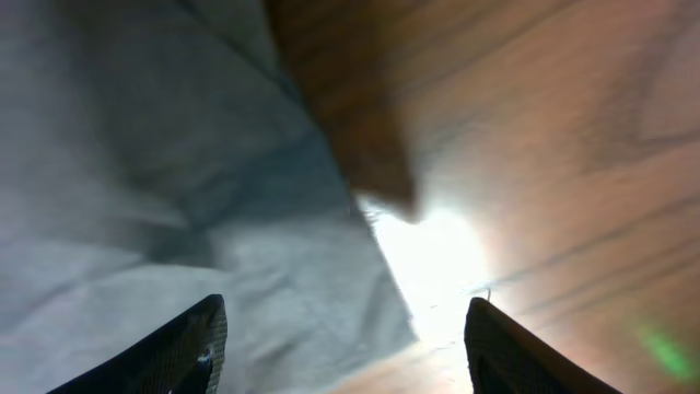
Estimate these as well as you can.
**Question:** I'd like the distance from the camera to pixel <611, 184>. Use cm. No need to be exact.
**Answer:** That's 12 cm.

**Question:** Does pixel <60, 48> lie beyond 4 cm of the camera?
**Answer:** Yes

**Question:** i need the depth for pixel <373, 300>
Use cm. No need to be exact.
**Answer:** I'd estimate 13 cm.

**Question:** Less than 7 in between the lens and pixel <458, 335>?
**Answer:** Yes

